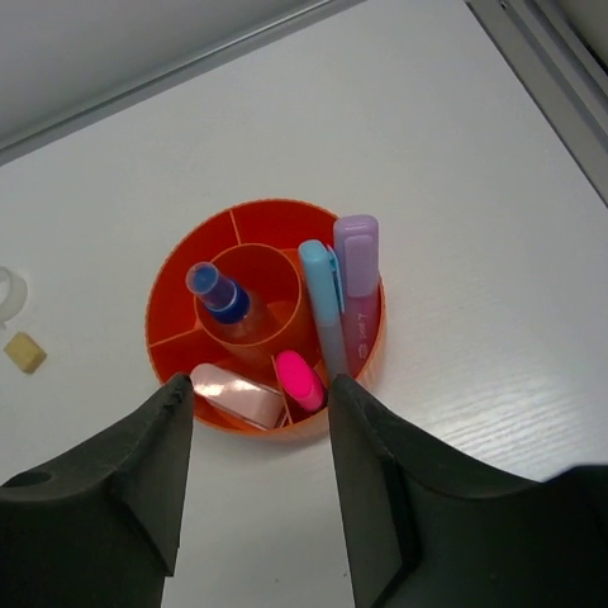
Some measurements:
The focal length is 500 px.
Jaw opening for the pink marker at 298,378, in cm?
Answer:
~1.9 cm
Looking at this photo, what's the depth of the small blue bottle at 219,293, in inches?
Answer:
~9.6 in
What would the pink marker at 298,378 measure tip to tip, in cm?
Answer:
~3.5 cm
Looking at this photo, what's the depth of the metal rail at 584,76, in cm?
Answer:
~42.3 cm
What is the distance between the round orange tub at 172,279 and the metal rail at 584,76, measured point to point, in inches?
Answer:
~15.4 in
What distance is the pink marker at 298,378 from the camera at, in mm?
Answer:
~262 mm
